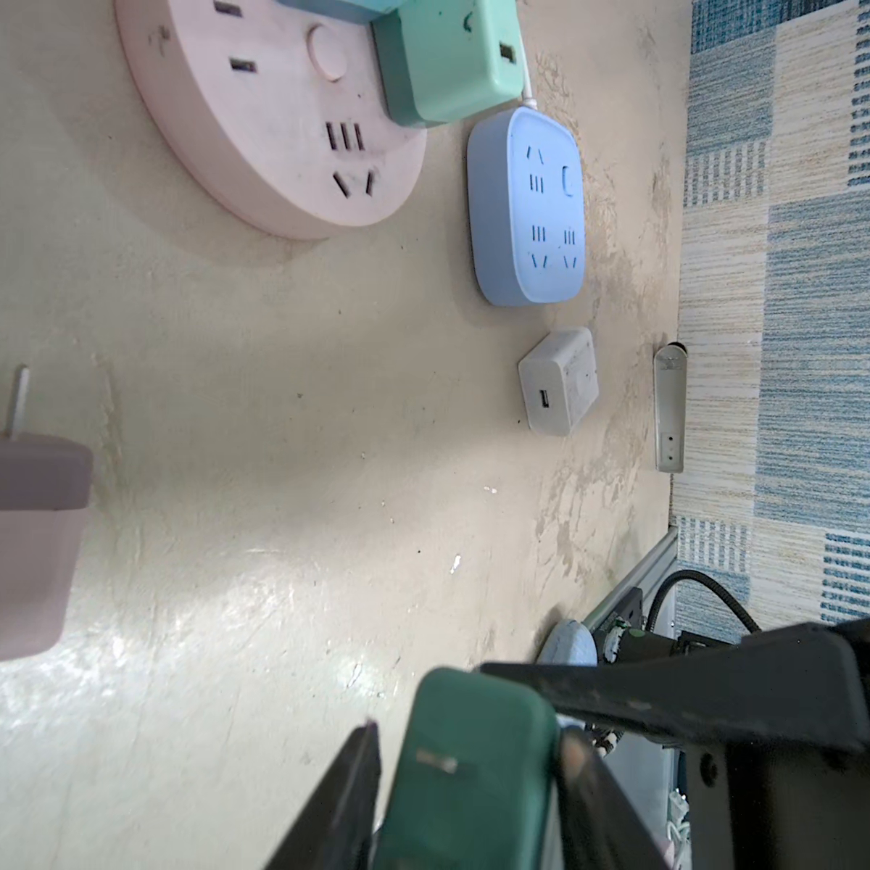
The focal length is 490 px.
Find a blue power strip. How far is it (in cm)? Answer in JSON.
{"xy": [523, 152], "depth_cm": 26.1}
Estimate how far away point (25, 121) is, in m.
0.123
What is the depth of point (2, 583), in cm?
10.5
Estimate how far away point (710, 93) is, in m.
0.682
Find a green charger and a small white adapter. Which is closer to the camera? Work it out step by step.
Green charger: pixel (451, 59), depth: about 16.0 cm
Small white adapter: pixel (557, 370), depth: about 31.2 cm
Comparison: 16.0 < 31.2
Closer to the camera: green charger
